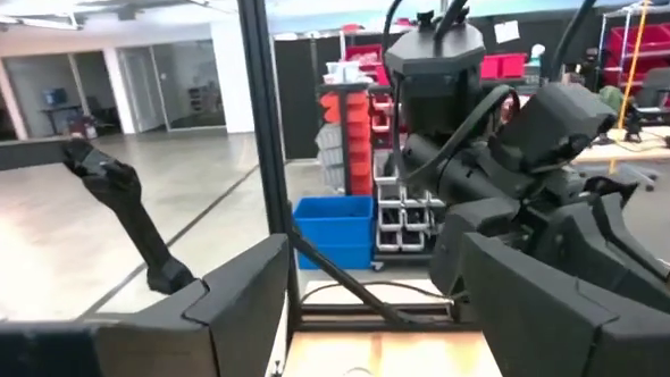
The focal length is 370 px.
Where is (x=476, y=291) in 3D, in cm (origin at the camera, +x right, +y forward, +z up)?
(3.6, 9.4, -2.6)

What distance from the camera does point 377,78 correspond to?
7.546 feet

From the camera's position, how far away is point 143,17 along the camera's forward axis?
5.232 meters

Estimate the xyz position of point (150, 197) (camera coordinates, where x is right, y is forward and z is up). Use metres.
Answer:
(-2.102, 4.186, -0.097)

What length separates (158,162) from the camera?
211.42 inches

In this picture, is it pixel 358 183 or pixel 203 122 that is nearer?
pixel 358 183

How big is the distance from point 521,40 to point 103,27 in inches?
221.42

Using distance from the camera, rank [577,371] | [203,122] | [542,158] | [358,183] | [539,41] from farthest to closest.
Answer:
[203,122]
[539,41]
[358,183]
[542,158]
[577,371]

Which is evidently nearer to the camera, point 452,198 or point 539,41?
point 452,198

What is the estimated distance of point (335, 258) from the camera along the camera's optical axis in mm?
2447

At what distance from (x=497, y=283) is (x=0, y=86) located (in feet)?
22.138

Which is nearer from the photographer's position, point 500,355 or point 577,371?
point 577,371

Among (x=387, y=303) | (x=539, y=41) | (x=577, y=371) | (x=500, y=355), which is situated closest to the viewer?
(x=577, y=371)

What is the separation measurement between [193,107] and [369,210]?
4519 mm

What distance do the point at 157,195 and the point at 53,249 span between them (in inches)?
48.83

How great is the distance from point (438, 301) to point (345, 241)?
1585mm

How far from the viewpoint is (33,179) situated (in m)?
5.041

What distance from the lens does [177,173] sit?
5.036m

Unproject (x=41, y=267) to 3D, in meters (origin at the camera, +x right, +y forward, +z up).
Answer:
(-2.262, 2.825, -0.608)

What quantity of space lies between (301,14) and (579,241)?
5.403 m

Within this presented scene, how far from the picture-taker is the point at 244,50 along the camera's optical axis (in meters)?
0.604

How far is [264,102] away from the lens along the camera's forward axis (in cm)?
62.4

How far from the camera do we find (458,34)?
249 mm
